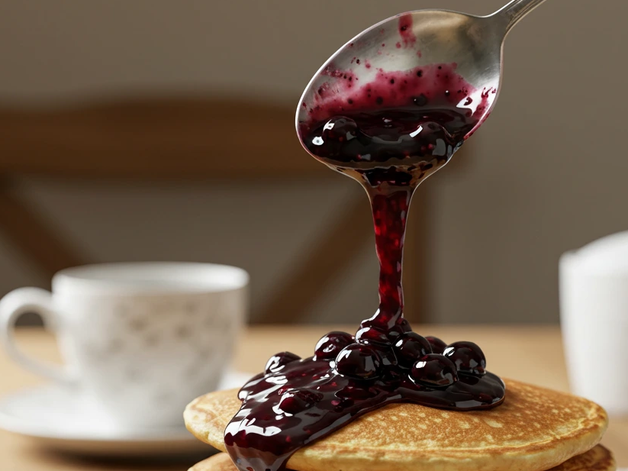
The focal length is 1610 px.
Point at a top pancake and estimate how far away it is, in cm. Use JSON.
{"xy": [433, 436], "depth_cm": 43.2}
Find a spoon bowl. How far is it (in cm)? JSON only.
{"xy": [414, 56], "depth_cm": 49.9}
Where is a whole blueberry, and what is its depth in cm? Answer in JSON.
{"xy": [359, 362], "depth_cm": 44.6}
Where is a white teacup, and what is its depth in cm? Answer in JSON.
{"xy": [136, 333], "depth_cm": 67.1}
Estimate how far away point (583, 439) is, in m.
0.443
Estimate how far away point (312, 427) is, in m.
0.428
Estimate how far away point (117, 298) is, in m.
0.667
